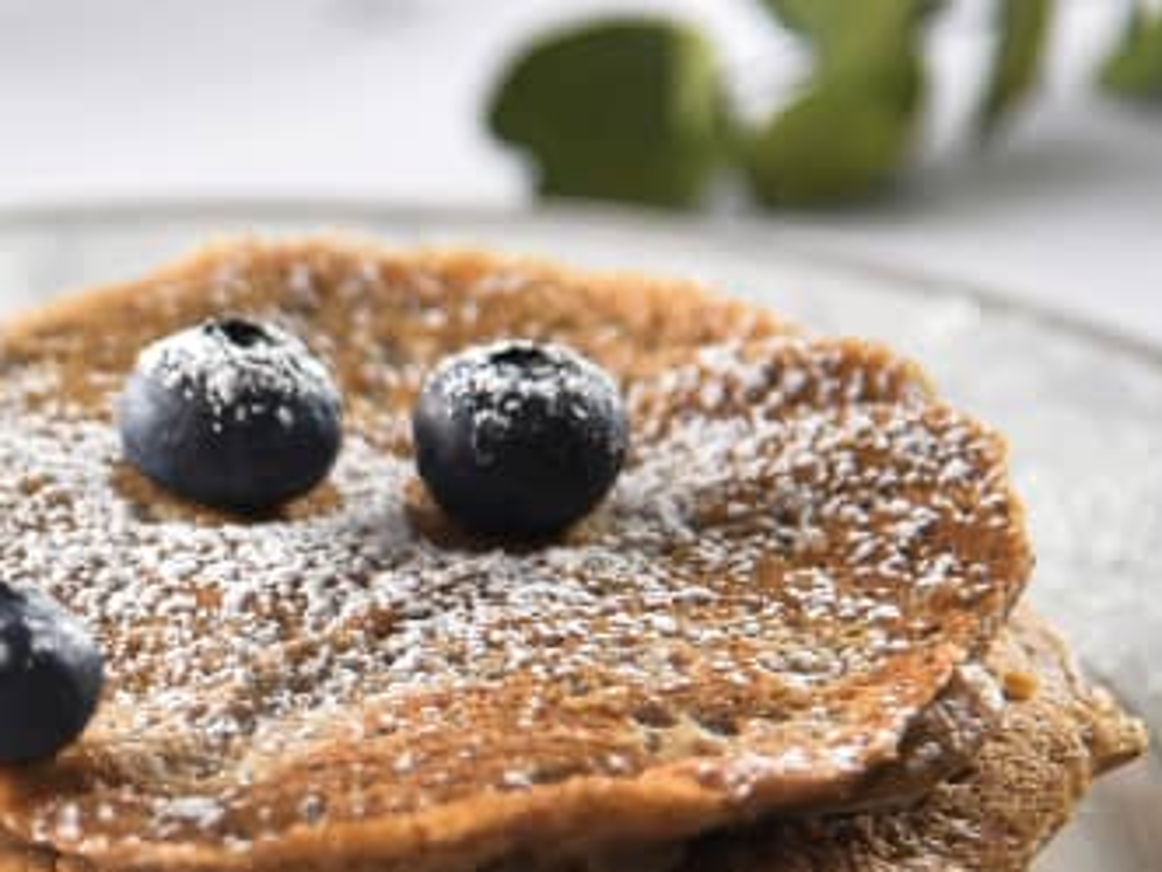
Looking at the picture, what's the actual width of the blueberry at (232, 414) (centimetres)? Something like 1.5 centimetres.
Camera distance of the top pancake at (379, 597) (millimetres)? Somewhere near 364 millimetres.
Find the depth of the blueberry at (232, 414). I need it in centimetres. It's about 36.9 centimetres away.
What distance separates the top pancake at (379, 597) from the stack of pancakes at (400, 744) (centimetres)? roughly 2.0 centimetres
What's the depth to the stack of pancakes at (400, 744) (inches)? Close to 13.7 inches.
